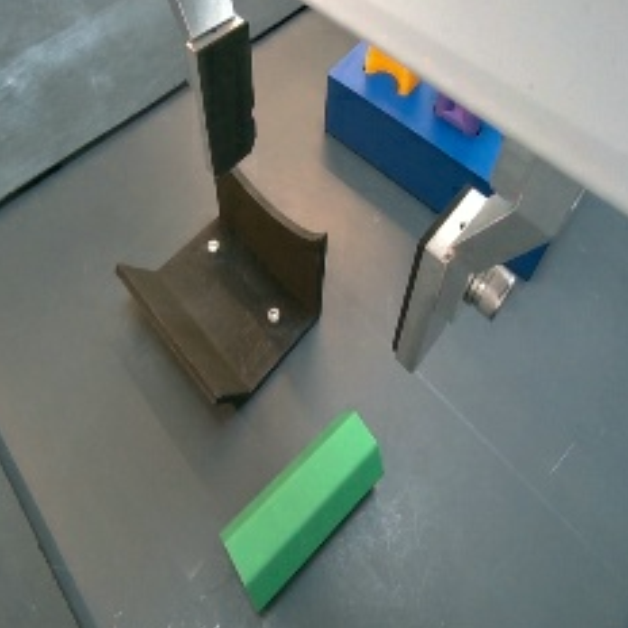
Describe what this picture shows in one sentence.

A robot gripper's metal fingers hang over a grey surface holding a green block, a black curved holder with two screws, and a blue box with orange and purple pieces on top.

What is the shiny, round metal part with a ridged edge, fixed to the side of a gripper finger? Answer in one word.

knob

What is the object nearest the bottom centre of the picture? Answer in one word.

block

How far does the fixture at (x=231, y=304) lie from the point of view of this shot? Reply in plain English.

In camera coordinates, the fixture at (x=231, y=304) has a depth of 33.8 centimetres.

